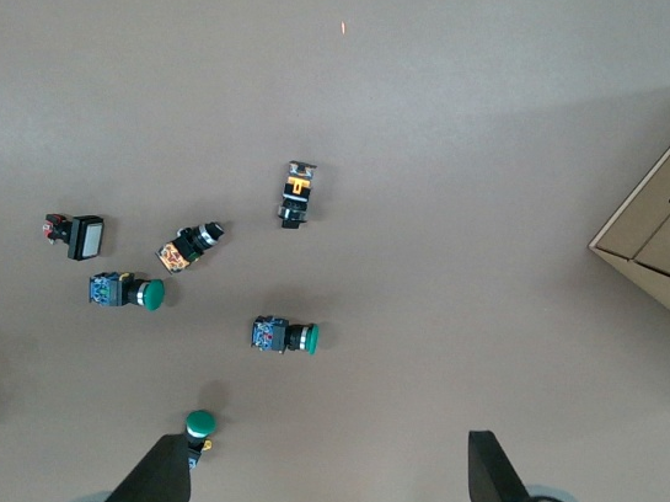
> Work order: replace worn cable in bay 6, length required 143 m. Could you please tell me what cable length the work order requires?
143 m
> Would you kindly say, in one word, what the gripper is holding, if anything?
Nothing
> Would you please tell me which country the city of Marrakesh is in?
Marrakesh is in Morocco.
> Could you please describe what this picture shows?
Several small electrical-looking parts are scattered on a plain grey surface, with the dark tips of a gripper at the bottom edge and part of a brown box on the right.
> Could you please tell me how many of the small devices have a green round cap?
Three of the small devices have a green round cap.
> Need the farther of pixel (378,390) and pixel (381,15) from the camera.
Pixel (378,390), I'd say.
